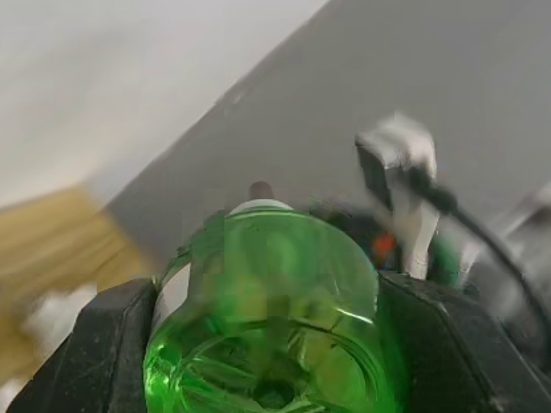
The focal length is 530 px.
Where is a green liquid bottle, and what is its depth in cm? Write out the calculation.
Location: (275, 365)
Opposite edges: (154, 315), (402, 366)
Apparent span = √((402 - 154)² + (366 - 315)²) = 253 px
Actual span ≈ 4.1 cm
Depth = focal length × actual span / apparent span = 530 × 4.1 / 253 = 8.6 cm
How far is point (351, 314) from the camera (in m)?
0.077
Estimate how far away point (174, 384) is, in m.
0.087
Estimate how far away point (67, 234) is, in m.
0.526
